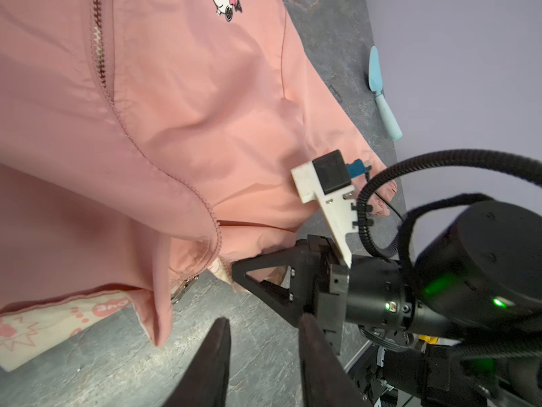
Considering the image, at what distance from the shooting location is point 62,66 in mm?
144

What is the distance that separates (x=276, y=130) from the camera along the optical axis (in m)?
0.22

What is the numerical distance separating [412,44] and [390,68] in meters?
0.06

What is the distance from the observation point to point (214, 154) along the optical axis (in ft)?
0.61

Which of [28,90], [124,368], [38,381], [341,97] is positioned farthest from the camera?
[341,97]

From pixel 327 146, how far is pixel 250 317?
0.836ft

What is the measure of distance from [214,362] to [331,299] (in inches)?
4.81

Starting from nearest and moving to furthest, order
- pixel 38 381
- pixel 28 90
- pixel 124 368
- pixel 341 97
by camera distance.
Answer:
pixel 28 90
pixel 38 381
pixel 124 368
pixel 341 97

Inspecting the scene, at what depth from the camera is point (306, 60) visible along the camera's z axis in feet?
1.17

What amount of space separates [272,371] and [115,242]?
226 millimetres

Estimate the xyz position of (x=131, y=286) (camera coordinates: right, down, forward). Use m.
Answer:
(-0.090, 0.050, 0.143)

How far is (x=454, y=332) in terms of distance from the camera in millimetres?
186

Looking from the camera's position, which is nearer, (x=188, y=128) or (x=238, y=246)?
(x=188, y=128)

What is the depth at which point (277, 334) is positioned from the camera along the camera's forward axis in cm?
27.9

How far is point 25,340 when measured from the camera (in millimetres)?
130

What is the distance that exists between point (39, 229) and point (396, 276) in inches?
10.14

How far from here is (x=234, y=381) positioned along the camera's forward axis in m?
0.24

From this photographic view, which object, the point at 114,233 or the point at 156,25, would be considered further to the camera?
the point at 156,25

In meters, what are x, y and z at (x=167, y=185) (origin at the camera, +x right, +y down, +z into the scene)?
(-0.063, -0.010, 0.136)

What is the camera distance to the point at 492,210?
0.474 feet

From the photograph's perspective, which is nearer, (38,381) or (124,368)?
(38,381)

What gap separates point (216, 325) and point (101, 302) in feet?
0.34

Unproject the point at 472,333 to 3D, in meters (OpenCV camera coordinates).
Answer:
(0.149, 0.090, 0.178)
